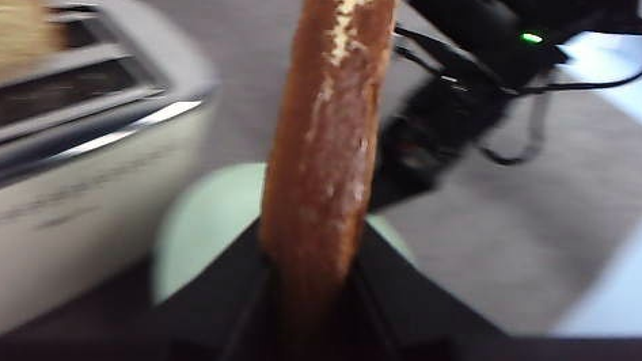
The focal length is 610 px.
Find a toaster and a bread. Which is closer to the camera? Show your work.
Toaster: at (16, 190), depth ≈ 34.9 cm
Bread: at (321, 159), depth ≈ 9.6 cm
Depths: 9.6 < 34.9
Answer: bread
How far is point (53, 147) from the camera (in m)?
0.353
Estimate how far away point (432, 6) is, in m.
0.457
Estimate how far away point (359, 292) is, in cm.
9.5
